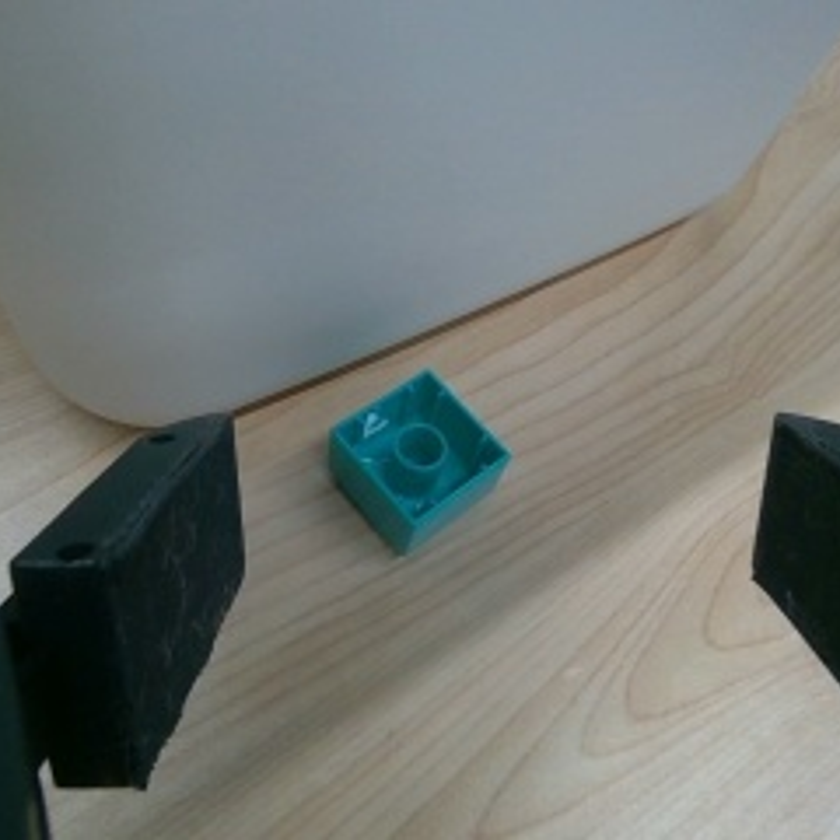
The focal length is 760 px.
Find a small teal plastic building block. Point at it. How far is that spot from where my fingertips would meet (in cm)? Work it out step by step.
Where the fingertips would meet: at (497, 464), depth ≈ 11.2 cm
Small teal plastic building block: at (418, 463), depth ≈ 18.9 cm
Forward = object depth − fingertip depth = 18.9 − 11.2 = 7.7 cm
Right of the fingertips ≈ -1.2 cm
Down from the fingertips ≈ 0.4 cm
Total distance = √(forward² + right² + down²) = √(7.7² + (-1.2)² + 0.4²) = 7.8 cm
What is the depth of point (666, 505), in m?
0.211
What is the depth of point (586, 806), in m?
0.167
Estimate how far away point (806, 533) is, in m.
0.090
